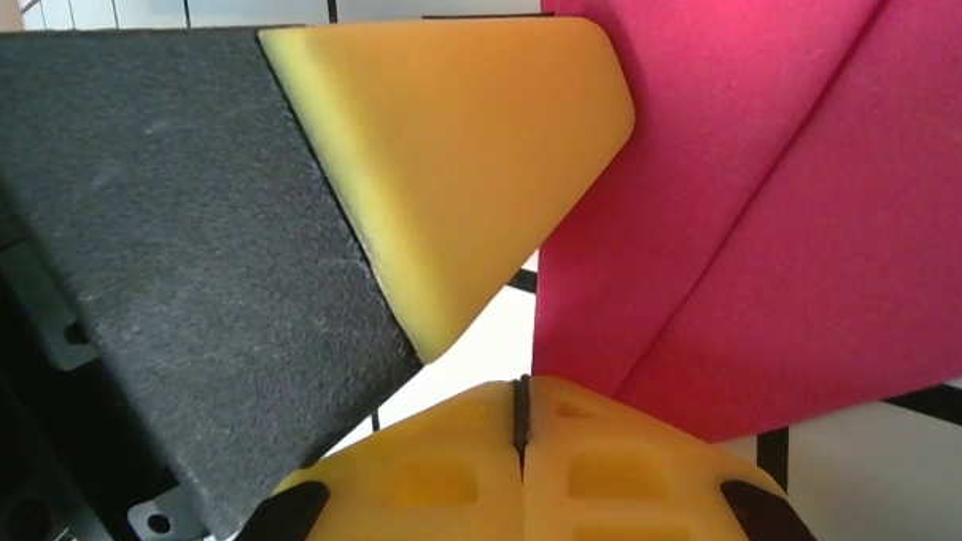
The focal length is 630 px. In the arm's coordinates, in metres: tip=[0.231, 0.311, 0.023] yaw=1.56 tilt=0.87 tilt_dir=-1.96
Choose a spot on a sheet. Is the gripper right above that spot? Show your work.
Sheet: at (795, 35)
Going straight down, the gripper lands at: (522, 415)
Error right in the picture ~ 0.032 m
Error up in the picture ~ 0.053 m
Picture right, in the arm's axes = (cos(yaw), sin(yaw)) = (cos(1.56), sin(1.56)) = (0.011, 1.000)
Picture up, in the arm's axes = (-sin(yaw), cos(yaw)) = (-1.000, 0.011)
Move = error right * picture right + error up * picture up = 0.032 * (0.011, 1.000) + 0.053 * (-1.000, 0.011) = (-0.053, 0.033) m
New position = tip + move = (0.231, 0.311) + (-0.053, 0.033) = (0.178, 0.344) m
Distance to move = sqrt((-0.053)**2 + 0.033**2) = 0.062 m
Lined up (within 0.02 m)? 0.062 >= 0.02, so no
